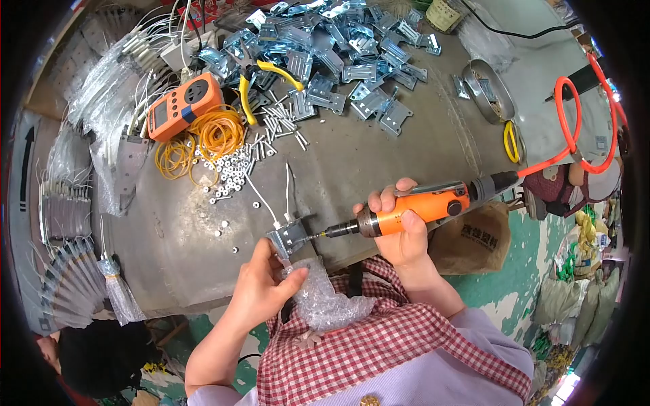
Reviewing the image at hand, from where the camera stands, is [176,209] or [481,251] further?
[481,251]

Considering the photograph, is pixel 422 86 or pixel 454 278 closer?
pixel 422 86

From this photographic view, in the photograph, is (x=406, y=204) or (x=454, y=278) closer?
(x=406, y=204)

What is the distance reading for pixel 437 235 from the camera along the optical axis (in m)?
1.036

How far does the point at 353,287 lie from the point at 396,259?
10.1 cm

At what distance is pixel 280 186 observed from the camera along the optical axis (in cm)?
29.5

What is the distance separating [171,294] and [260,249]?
8.99 inches

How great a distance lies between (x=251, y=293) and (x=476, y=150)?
45.5 centimetres

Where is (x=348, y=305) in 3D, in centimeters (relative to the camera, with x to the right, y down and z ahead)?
(3.6, 13.5, 24.7)

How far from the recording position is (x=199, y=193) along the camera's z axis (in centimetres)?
29.0

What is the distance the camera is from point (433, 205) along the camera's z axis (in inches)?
8.31

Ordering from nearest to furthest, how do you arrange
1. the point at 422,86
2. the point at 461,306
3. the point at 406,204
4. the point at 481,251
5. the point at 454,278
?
the point at 406,204
the point at 461,306
the point at 422,86
the point at 481,251
the point at 454,278

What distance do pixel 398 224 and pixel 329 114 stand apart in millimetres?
197

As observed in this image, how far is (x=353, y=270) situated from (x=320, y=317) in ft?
0.476

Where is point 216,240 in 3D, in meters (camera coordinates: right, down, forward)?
(-0.159, 0.057, 0.286)

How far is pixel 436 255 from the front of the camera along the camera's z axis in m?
0.969

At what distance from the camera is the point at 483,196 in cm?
19.0

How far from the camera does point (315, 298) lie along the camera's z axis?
0.232 m

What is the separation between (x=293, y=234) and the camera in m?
0.260

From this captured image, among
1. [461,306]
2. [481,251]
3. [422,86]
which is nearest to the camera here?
[461,306]

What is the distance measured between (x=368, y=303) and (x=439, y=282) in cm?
12.3

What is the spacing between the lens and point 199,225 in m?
0.285

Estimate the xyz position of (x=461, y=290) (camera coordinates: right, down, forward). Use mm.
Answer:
(962, 597, 1083)
